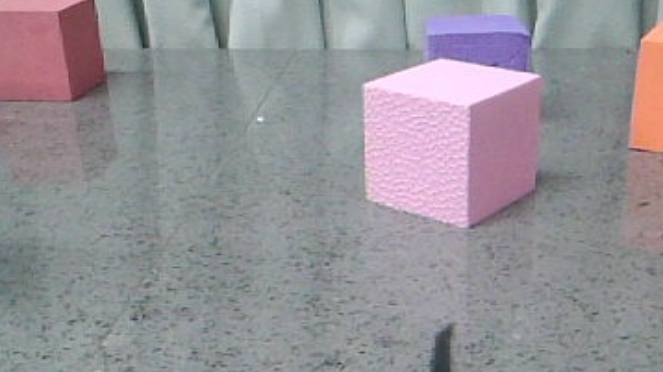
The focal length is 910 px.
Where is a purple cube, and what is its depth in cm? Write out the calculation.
Pixel: (493, 41)
Endpoints: (428, 42), (528, 42)
Apparent size = 528 − 428 = 100 px
Real size ≈ 5.9 cm
Distance = focal length × real size / apparent size = 910 × 5.9 / 100 = 53.7 cm
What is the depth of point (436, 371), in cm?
12.5
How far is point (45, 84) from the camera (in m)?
0.614
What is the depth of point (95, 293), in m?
0.364
